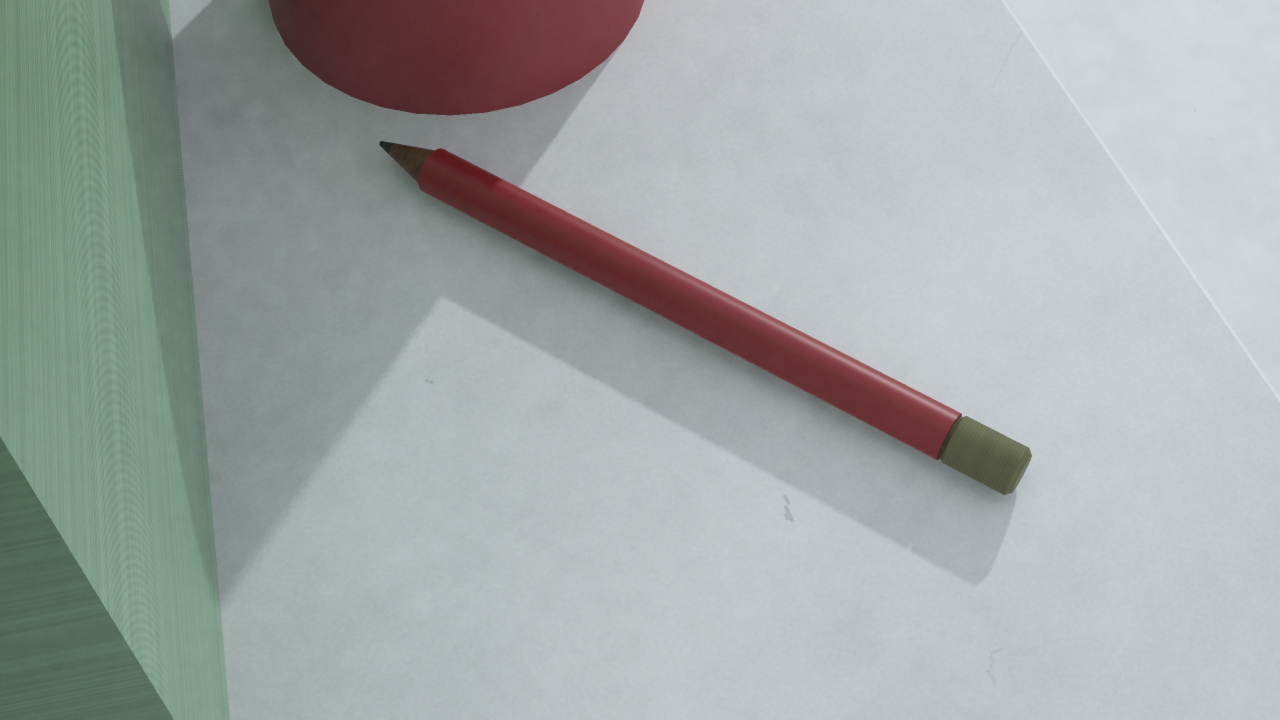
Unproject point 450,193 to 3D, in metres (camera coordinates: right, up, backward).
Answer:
(-0.038, 0.033, -0.332)

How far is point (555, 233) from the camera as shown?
32.4 cm

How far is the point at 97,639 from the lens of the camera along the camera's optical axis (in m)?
0.207

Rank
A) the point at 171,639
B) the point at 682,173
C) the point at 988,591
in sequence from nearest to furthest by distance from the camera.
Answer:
the point at 171,639 → the point at 988,591 → the point at 682,173

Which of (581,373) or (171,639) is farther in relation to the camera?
(581,373)

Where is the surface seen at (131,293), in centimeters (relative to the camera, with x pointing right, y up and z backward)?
(-7.9, 1.0, -25.8)

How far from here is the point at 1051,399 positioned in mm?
313

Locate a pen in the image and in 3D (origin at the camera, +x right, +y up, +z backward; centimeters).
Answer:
(720, 318), at (1.5, 0.8, -31.3)

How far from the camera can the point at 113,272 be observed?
246 millimetres

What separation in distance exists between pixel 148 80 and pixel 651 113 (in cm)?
10.2

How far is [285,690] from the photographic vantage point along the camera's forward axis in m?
0.281

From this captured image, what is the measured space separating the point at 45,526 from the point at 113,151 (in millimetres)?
98

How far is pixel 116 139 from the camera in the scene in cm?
27.0

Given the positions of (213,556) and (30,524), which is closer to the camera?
(30,524)

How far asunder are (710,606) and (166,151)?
13.8 cm

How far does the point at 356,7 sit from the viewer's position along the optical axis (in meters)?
0.331

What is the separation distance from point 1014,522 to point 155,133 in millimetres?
175

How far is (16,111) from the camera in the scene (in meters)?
0.202
